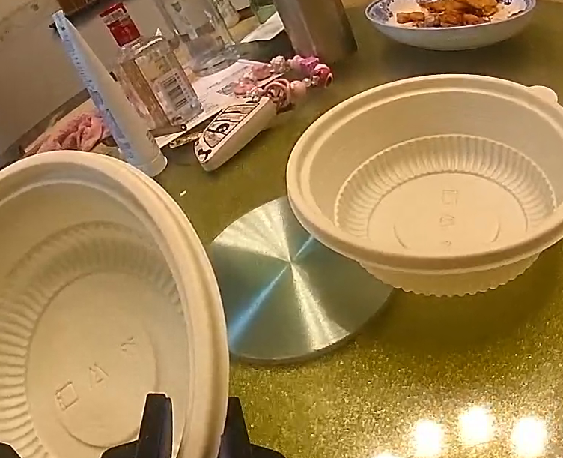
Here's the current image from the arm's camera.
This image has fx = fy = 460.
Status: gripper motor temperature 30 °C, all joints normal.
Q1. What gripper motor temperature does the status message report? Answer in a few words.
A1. 30 °C

Q2. For the spot at pixel (400, 30) and the spot at pixel (40, 343), how much farther from the camera is the first? No need to be exact. Write numbers in words.
A2. Eight inches.

Q3. hey which is further back, the brushed metal disc seen at (288, 291) or the spot seen at (438, 396)
A3. The brushed metal disc.

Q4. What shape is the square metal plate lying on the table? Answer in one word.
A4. Round

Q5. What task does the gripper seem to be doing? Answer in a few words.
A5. Handling a disposable bowl

Q6. What's the z-distance of the spot at pixel (72, 148) from the camera? No need to be exact. Write numbers in words.
A6. Eighteen inches.

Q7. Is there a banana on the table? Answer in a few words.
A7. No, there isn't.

